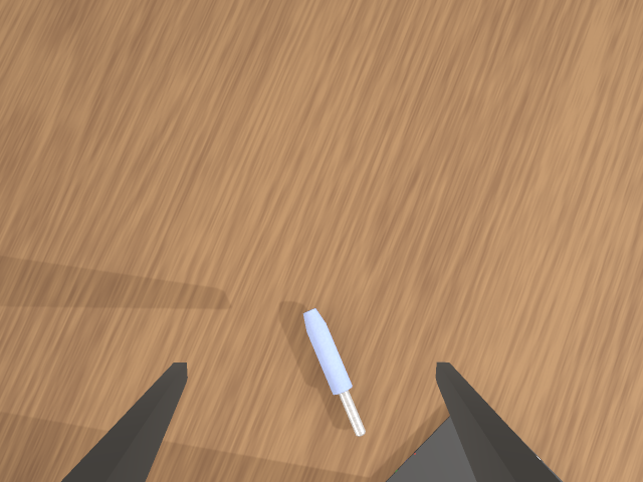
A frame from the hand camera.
[request] How far are the plug at 332,366 and the spot at pixel 32,174 from each other? Tell me briefly.
[reply] Around 14.3 centimetres.
[request] Give me the range from the camera to the spot at pixel 76,339. Tell me briefly.
[reply] Its depth is about 19.1 centimetres.
[request] At what distance from the camera does the plug at 332,366 appear? Tell me briefly.
[reply] About 18.2 centimetres.
[request] From this vantage point, how far off is the spot at pixel 318,388? Tell me briefly.
[reply] Approximately 18.9 centimetres.
